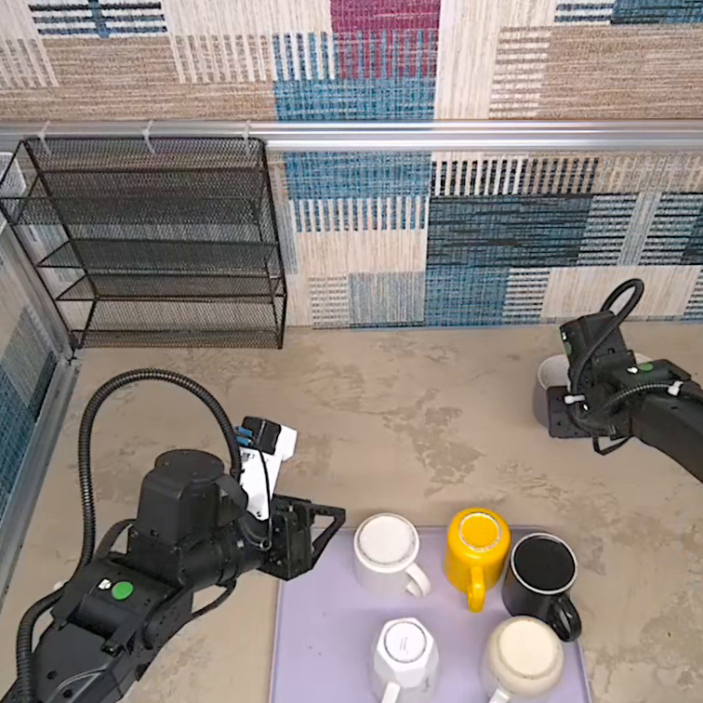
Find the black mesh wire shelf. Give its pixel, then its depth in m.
(139, 242), 1.126 m
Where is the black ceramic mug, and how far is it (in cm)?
(542, 566), 84.8 cm
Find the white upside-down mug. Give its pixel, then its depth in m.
(385, 548), 0.886 m
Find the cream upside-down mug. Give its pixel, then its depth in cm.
(524, 655), 78.8 cm
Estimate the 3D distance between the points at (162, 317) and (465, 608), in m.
0.73
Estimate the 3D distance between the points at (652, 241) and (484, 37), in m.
0.45
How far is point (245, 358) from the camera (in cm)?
120.8
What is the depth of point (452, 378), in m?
1.18
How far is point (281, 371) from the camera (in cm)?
118.5
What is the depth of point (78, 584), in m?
0.54
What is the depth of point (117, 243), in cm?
112.6
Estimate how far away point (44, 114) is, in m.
0.95
